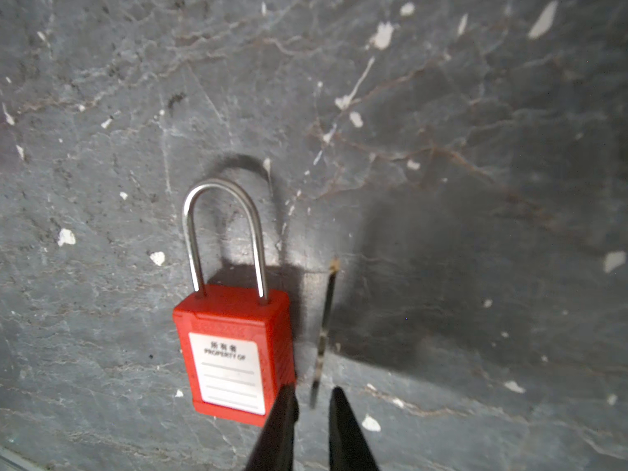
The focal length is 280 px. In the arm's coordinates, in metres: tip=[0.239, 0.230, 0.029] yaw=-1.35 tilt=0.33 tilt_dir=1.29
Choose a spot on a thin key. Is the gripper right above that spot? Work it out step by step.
Thin key: at (324, 336)
Where the gripper would land: (322, 358)
Offset right in the image: about 0.000 m
Offset up in the image: about 0.010 m
Image right, in the arm's axes = (cos(yaw), sin(yaw)) = (cos(-1.35), sin(-1.35)) = (0.219, -0.976)
Image up, in the arm's axes = (-sin(yaw), cos(yaw)) = (0.976, 0.219)
Move = offset right * image right + offset up * image up = 0.000 * (0.219, -0.976) + 0.010 * (0.976, 0.219) = (0.010, 0.002) m
Goal = tip + move = (0.239, 0.230) + (0.010, 0.002) = (0.249, 0.232) m
Length of the move = sqrt(0.010^2 + 0.002^2) = 0.010 m
Lined up (within 0.02 m)? 0.010 < 0.02, so yes
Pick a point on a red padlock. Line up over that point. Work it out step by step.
Red padlock: at (235, 349)
Where the gripper would land: (322, 358)
Offset right in the image: about -0.027 m
Offset up in the image: about 0.014 m
Image right, in the arm's axes = (cos(yaw), sin(yaw)) = (cos(-1.35), sin(-1.35)) = (0.219, -0.976)
Image up, in the arm's axes = (-sin(yaw), cos(yaw)) = (0.976, 0.219)
Move = offset right * image right + offset up * image up = -0.027 * (0.219, -0.976) + 0.014 * (0.976, 0.219) = (0.008, 0.029) m
Goal = tip + move = (0.239, 0.230) + (0.008, 0.029) = (0.247, 0.259) m
Length of the move = sqrt(0.008^2 + 0.029^2) = 0.030 m
Lined up to begin with (within 0.02 m)? 0.030 >= 0.02, so no
